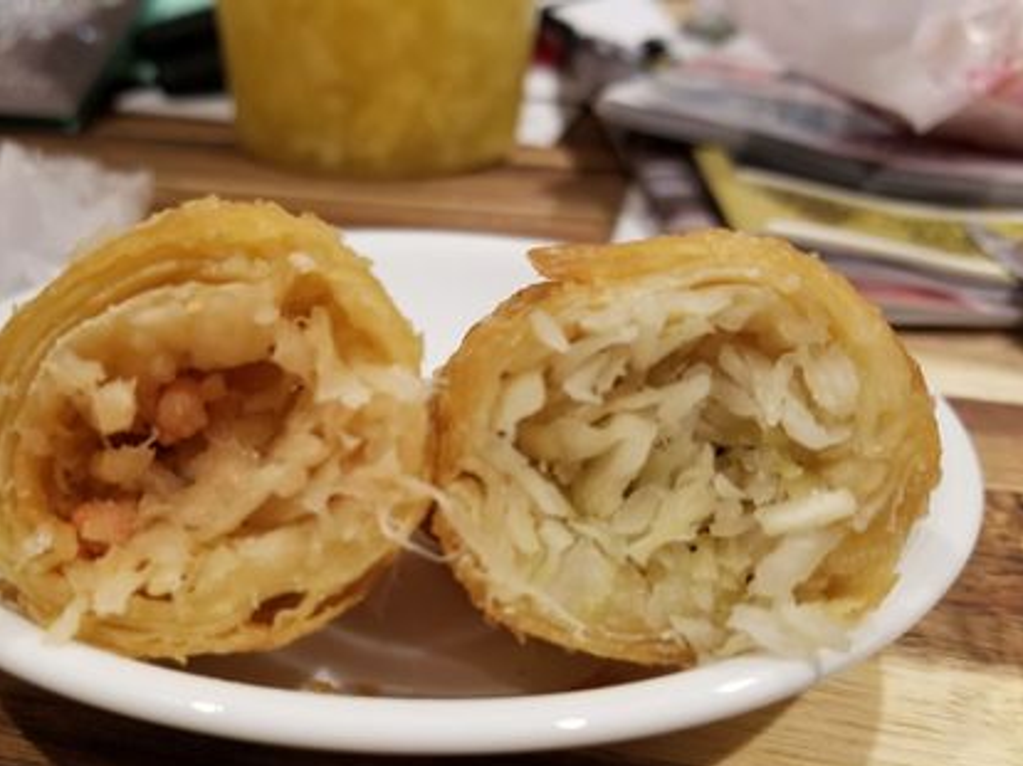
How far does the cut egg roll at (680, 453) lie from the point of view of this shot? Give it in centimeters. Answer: 27.8
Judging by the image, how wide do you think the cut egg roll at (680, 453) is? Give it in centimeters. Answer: 6.6
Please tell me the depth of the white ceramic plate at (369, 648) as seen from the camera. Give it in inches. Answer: 11.9
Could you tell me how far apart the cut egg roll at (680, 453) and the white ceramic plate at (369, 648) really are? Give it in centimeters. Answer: 5.7
